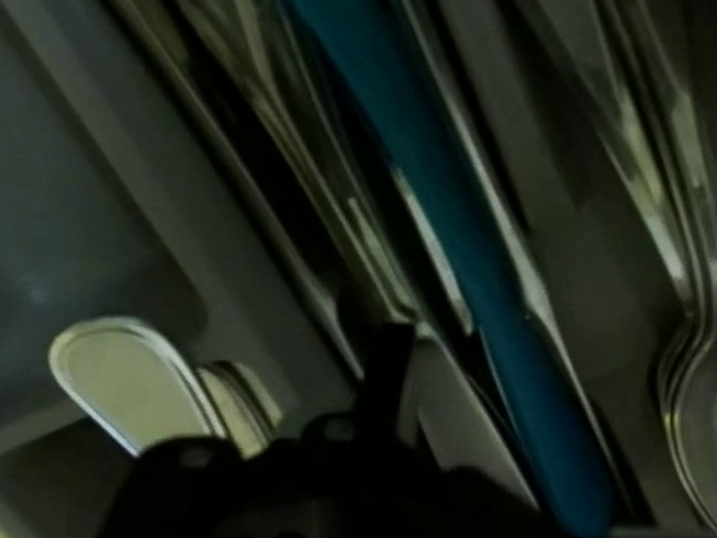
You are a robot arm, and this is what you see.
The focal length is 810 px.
The range from the camera to the point at [127, 461] is 0.21 m.
Relative to the camera, the point at [664, 361] sits at a depth of 0.20 m.
Straight-line distance, the point at [664, 361] to the point at [93, 99]: 0.15 m.
In camera coordinates, the point at [514, 116] has a depth of 0.15 m.
The point at [93, 99] is at a depth of 0.14 m.
The point at [129, 443] appears at a camera distance of 0.17 m.
In camera coordinates, the point at [146, 268] has a depth of 0.20 m.
